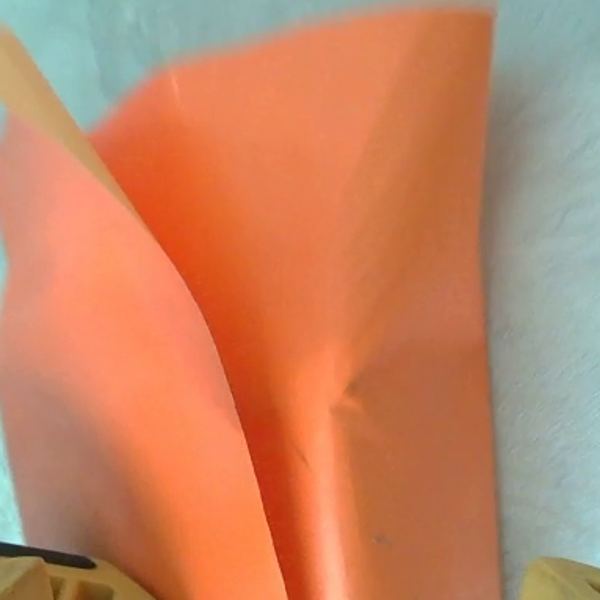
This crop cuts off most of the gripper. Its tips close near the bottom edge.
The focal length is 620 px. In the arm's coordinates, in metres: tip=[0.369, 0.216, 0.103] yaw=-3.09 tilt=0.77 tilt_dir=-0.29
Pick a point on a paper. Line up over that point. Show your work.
Paper: pixel (242, 343)
Where the gripper would land: (399, 515)
Error right in the picture ≈ -0.027 m
Error up in the picture ≈ 0.031 m
Picture right, in the arm's axes = (cos(yaw), sin(yaw)) = (cos(-3.09), sin(-3.09)) = (-0.999, -0.052)
Picture up, in the arm's axes = (-sin(yaw), cos(yaw)) = (0.052, -0.999)
Move = error right * picture right + error up * picture up = -0.027 * (-0.999, -0.052) + 0.031 * (0.052, -0.999) = (0.029, -0.030) m
Goal = tip + move = (0.369, 0.216) + (0.029, -0.030) = (0.398, 0.186) m
Length of the move = sqrt(0.029^2 + (-0.030)^2) = 0.042 m
Lined up before the move (within 0.02 m)? 0.042 >= 0.02, so no
